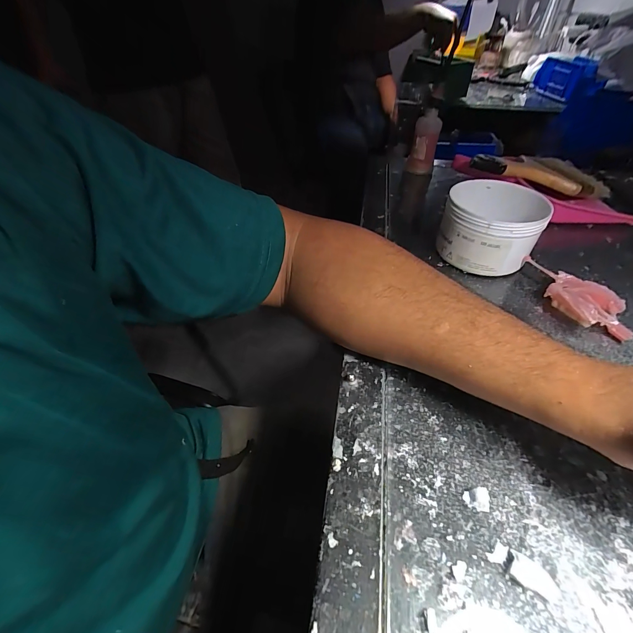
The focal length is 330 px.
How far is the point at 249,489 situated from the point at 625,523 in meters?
0.352

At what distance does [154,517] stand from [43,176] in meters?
0.241

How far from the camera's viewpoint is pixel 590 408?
0.157 m

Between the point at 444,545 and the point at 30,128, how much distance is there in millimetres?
279

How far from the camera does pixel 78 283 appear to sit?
0.566ft

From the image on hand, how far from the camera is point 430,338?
0.663 ft

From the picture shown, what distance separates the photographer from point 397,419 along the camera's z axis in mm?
221

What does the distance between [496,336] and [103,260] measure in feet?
0.734

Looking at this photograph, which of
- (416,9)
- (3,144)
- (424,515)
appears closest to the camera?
(3,144)

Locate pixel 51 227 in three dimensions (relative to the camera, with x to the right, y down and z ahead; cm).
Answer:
(-12.4, -4.2, 15.4)

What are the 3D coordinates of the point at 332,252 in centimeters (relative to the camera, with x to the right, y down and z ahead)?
(1.2, -4.7, 24.1)

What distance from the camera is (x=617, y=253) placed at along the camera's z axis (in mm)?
355

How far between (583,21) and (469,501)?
1419 millimetres

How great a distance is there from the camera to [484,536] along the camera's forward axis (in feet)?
0.563

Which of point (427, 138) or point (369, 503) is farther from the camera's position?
point (427, 138)

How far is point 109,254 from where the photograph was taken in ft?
0.590

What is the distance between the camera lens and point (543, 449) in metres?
0.204

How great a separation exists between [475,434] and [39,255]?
26.1 centimetres

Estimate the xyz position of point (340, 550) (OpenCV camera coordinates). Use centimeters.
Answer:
(1.2, 12.1, 16.9)

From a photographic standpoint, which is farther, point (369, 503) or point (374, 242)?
point (374, 242)

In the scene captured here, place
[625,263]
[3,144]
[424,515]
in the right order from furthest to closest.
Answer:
[625,263] > [424,515] > [3,144]

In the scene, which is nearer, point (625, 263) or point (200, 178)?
point (200, 178)

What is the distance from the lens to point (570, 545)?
0.169 metres
